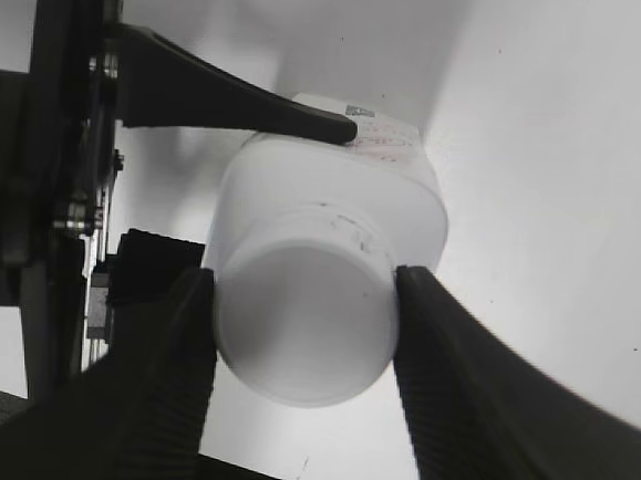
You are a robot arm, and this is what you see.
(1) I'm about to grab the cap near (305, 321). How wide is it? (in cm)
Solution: 3.4
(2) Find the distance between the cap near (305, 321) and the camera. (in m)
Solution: 0.103
